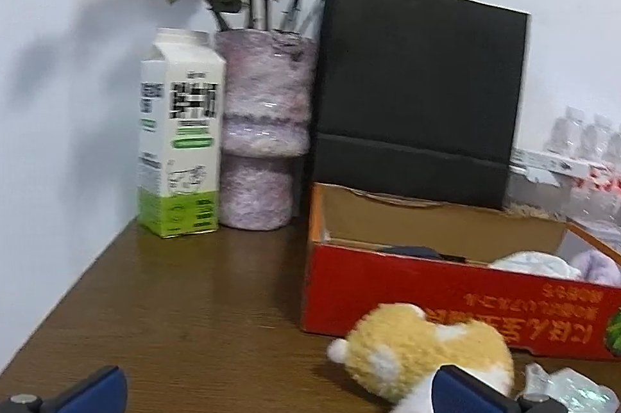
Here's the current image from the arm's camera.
Q1. Getting the plush toy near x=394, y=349 to the milk carton near x=184, y=72 means moving it which way on screen, right or left?
A1. left

Q2. In the picture, is the milk carton near x=184, y=72 further left or further right than the box near x=547, y=317?
A2. left

Q3. Is the box near x=547, y=317 down or up from the milk carton near x=184, y=72, going by the image?
A3. down

Q4. If the robot picked up the plush toy and carried it to the milk carton near x=184, y=72, would that object end up farther from the camera or closer to it than where it started?
A4. farther

Q5. Based on the image, is the milk carton near x=184, y=72 less than 1.4 in across? (Y/N)
A5. N

